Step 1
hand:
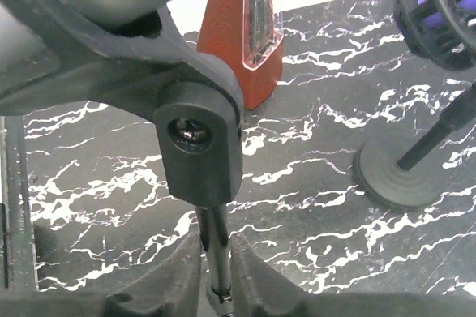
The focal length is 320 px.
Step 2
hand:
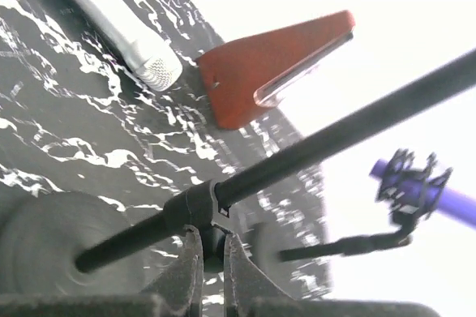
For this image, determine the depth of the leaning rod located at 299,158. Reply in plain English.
Somewhere near 5.1 inches.
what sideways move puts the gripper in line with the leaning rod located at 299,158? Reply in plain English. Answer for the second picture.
Approximately 1.4 inches right.
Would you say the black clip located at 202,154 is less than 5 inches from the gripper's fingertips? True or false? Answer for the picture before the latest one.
True.
